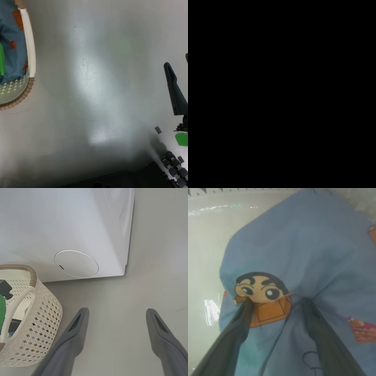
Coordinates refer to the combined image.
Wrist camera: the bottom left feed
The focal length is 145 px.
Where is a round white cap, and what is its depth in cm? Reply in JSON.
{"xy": [76, 263], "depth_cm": 36.4}
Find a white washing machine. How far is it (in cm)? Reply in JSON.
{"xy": [41, 227], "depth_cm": 27.2}
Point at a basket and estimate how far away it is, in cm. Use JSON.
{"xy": [41, 315], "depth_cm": 31.6}
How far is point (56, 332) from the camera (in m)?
0.380
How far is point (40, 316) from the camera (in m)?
0.311
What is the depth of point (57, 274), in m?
0.423
